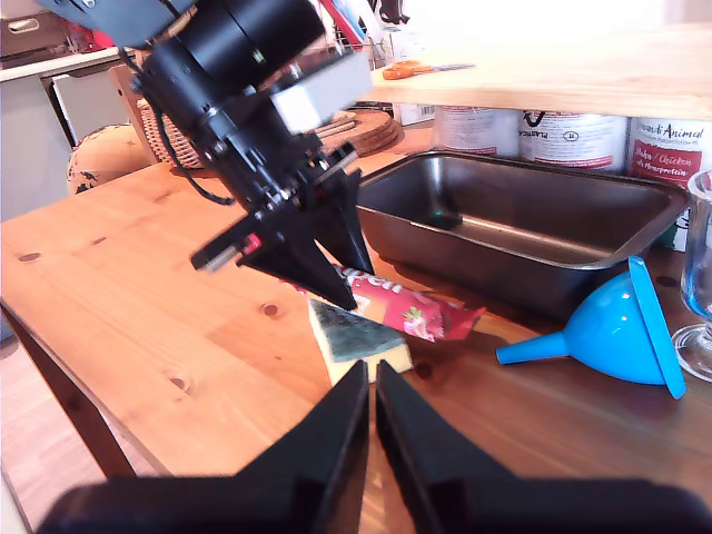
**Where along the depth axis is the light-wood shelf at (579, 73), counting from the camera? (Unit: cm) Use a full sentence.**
The photo places the light-wood shelf at (579, 73) at a depth of 48.2 centimetres.

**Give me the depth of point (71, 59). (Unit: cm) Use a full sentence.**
Relative to the camera, point (71, 59) sits at a depth of 224.5 centimetres.

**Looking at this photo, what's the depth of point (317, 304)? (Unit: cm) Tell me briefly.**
Point (317, 304) lies at roughly 39.3 centimetres from the camera.

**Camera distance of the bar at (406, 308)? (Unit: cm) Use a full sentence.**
The distance from the camera to the bar at (406, 308) is 34.1 centimetres.

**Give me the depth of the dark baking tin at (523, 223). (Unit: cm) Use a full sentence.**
The z-distance from the camera to the dark baking tin at (523, 223) is 54.1 centimetres.

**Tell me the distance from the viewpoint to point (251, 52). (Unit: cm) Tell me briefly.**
Measured from the camera, point (251, 52) is 30.6 centimetres away.

